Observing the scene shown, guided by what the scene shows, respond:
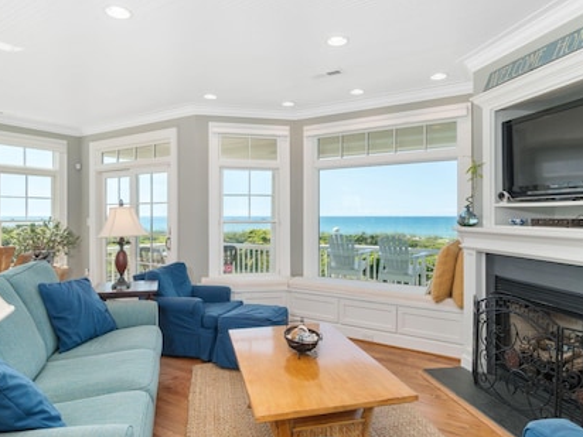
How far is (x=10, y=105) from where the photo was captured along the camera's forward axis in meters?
4.77

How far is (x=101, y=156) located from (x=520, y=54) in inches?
210

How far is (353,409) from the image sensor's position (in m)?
1.97

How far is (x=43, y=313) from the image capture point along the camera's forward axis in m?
2.68

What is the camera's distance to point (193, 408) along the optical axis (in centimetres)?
283

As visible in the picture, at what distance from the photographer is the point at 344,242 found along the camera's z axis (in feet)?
15.8

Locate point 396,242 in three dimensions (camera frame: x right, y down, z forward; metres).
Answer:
(1.19, 0.27, 4.50)

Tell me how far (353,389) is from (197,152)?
3468 mm

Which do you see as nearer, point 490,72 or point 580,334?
point 580,334

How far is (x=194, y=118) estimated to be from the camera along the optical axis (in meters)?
4.75

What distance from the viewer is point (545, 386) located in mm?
2665

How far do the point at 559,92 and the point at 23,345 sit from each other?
11.9 ft

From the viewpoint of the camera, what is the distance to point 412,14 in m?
2.54

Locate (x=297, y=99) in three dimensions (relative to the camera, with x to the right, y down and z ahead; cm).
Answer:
(7, -134, 445)

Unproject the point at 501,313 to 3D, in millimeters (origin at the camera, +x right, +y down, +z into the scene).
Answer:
(1683, 755, 3189)

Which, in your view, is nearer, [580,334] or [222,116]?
[580,334]

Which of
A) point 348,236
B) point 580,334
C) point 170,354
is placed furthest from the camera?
point 348,236

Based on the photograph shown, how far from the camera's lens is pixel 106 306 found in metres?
3.26

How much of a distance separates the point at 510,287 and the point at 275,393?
2.11 metres

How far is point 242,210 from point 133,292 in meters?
1.73

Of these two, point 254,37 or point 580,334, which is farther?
point 254,37

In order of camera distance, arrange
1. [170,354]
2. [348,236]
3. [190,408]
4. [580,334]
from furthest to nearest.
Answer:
[348,236] → [170,354] → [190,408] → [580,334]

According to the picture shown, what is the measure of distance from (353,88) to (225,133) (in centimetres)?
165
